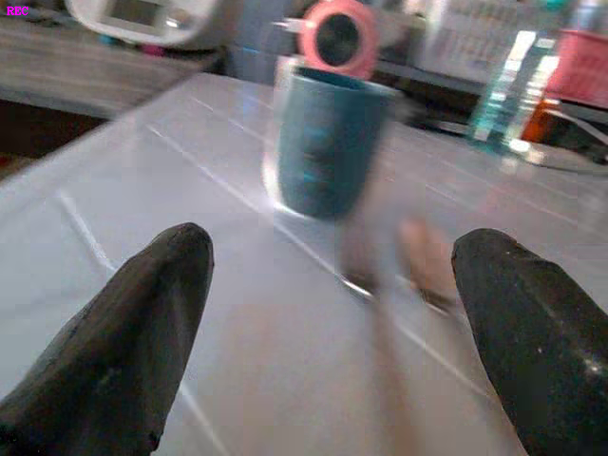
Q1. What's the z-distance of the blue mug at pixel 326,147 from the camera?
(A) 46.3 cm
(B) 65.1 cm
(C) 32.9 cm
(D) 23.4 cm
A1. D

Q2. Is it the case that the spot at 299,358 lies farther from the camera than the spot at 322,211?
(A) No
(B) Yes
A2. A

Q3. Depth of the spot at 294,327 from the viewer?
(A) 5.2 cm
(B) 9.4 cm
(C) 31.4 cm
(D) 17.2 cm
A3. D

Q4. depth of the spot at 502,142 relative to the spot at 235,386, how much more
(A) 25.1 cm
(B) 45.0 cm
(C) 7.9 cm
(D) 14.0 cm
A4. B

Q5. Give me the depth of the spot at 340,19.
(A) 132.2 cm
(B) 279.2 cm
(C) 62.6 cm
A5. C

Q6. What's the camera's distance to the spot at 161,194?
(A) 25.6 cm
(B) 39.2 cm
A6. A

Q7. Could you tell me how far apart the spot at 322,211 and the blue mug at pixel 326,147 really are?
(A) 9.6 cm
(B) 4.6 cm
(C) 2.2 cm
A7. B

